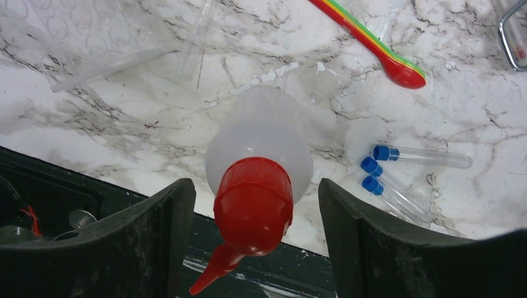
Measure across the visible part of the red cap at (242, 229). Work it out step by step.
Real size ≈ 2.6 cm
Edges: (215, 222), (280, 240)
Size in pixels = √((280 - 215)² + (240 - 222)²) = 67 px
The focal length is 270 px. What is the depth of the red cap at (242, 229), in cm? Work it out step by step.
Distance from the camera = focal length · real size / size in pixels = 270 · 2.6 / 67 = 10.5 cm
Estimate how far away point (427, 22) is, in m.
0.198
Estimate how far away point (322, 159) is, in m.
0.246
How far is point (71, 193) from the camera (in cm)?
26.6
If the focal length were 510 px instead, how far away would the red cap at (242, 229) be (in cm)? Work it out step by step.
Distance from the camera = focal length · real size / size in pixels = 510 · 2.6 / 67 = 19.8 cm
